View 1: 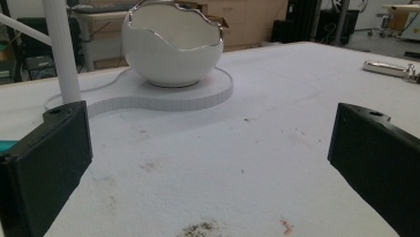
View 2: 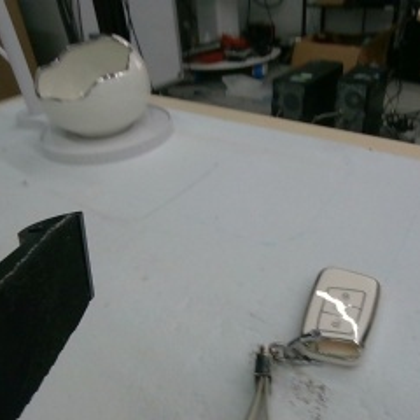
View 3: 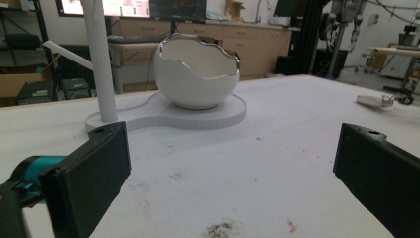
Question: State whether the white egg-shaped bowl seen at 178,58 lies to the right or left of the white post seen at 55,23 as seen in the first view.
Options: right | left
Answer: right

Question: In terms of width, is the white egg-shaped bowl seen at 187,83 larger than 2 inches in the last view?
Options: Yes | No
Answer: Yes

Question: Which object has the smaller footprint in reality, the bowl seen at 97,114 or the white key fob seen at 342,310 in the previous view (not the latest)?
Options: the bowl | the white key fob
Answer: the white key fob

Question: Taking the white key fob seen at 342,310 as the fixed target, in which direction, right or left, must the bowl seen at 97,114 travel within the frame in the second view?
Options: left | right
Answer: right

